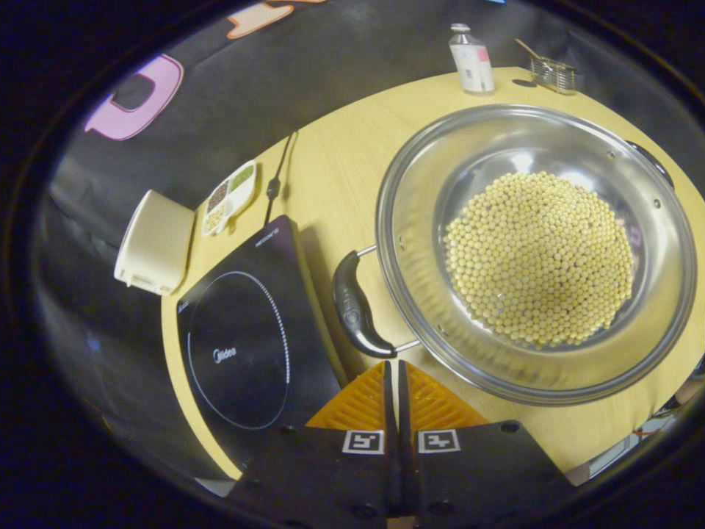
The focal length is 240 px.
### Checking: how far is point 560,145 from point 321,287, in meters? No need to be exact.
roughly 0.31 m

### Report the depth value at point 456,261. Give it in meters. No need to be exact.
roughly 0.19 m

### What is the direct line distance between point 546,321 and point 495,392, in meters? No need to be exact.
roughly 0.09 m

